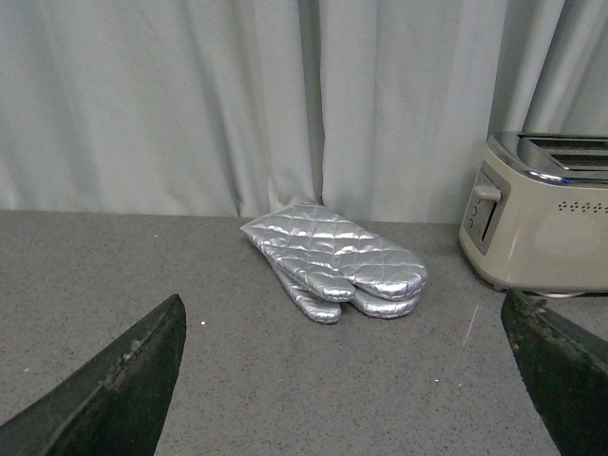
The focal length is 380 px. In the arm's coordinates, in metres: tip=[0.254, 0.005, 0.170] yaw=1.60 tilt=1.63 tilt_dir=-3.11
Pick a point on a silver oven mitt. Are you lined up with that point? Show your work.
Silver oven mitt: pixel (321, 256)
Where the gripper would land, going straight down: below the image
Offset right in the image ≈ 0.021 m
Offset up in the image ≈ 0.387 m
Image right, in the arm's axes = (cos(yaw), sin(yaw)) = (cos(1.60), sin(1.60)) = (-0.029, 1.000)
Image up, in the arm's axes = (-sin(yaw), cos(yaw)) = (-1.000, -0.029)
Move = offset right × image right + offset up × image up = 0.021 × (-0.029, 1.000) + 0.387 × (-1.000, -0.029) = (-0.388, 0.010) m
Target = tip + move = (0.254, 0.005) + (-0.388, 0.010) = (-0.134, 0.015) m
Length of the move = √((-0.388)² + 0.010²) = 0.388 m
Lined up (within 0.02 m)? 0.388 ≥ 0.02, so no
